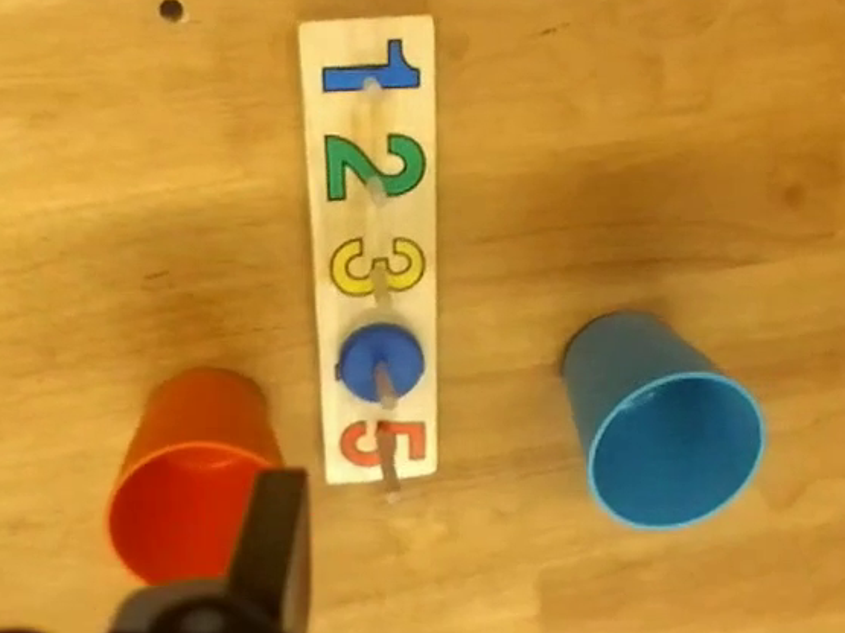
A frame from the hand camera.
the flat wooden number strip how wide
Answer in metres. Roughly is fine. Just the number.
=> 0.06
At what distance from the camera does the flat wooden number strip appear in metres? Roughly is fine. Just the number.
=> 0.49
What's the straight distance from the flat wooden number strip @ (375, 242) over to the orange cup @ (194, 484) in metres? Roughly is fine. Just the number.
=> 0.15
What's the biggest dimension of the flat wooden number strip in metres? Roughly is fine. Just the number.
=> 0.21
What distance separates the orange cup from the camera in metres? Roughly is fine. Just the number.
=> 0.53
